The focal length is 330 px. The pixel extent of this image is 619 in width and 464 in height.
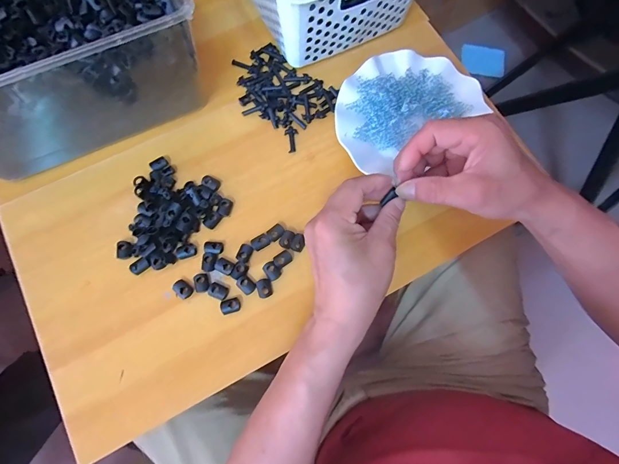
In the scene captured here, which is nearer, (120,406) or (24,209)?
(120,406)

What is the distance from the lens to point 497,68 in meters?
1.07

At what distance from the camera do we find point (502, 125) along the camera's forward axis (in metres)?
0.26

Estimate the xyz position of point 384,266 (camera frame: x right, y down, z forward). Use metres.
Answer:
(0.061, 0.028, 0.269)

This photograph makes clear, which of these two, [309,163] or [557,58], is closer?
[309,163]

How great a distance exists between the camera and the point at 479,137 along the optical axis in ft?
0.83

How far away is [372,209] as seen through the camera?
315mm

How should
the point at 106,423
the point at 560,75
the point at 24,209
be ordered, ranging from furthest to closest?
the point at 560,75
the point at 24,209
the point at 106,423

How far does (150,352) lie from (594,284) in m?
0.43

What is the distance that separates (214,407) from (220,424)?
0.02m

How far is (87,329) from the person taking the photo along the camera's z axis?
13.60 inches

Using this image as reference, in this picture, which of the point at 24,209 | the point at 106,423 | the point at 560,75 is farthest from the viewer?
the point at 560,75

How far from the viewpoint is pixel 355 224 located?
0.26m

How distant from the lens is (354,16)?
1.266 feet

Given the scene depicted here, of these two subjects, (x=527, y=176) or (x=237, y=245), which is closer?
(x=527, y=176)

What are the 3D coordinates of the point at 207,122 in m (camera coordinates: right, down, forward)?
(-0.128, -0.137, 0.417)

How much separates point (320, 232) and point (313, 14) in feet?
0.82

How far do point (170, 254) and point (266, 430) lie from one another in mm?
211

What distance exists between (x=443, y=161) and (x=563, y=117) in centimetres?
97.3

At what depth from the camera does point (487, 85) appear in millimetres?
1103

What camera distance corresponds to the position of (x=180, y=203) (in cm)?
38.5

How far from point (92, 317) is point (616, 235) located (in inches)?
19.54

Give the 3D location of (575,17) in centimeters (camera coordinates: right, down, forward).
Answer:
(80.3, -64.7, 100.0)
